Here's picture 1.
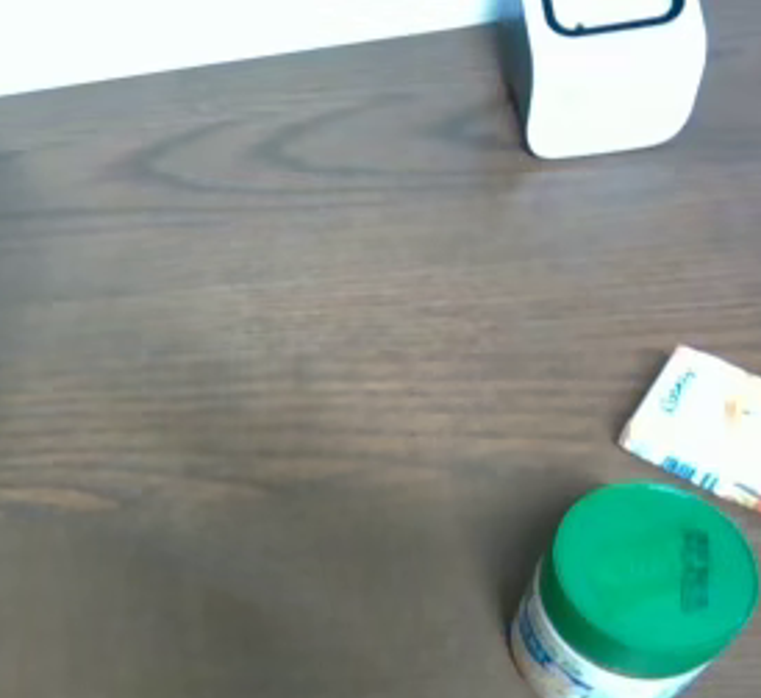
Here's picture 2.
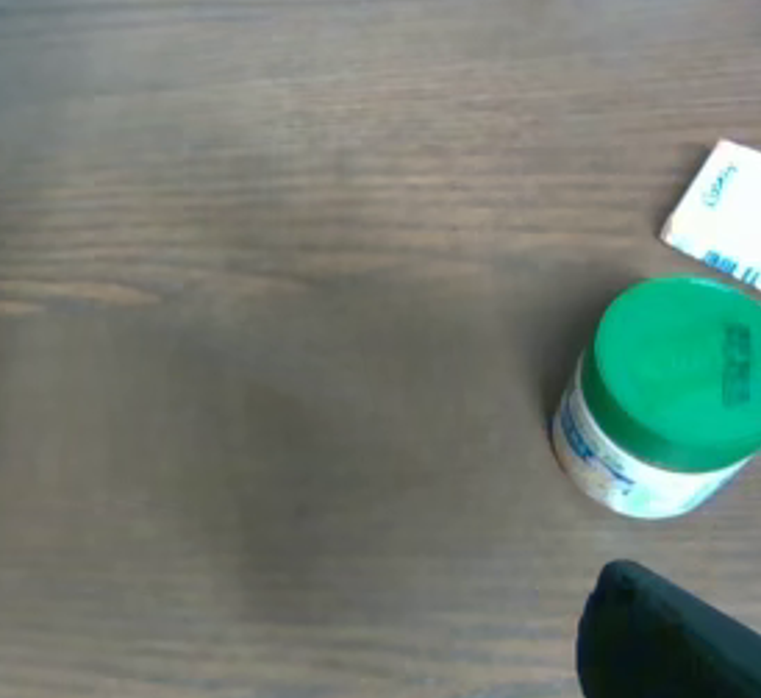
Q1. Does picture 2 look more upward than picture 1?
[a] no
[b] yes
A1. a

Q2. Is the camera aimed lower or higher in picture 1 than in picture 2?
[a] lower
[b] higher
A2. b

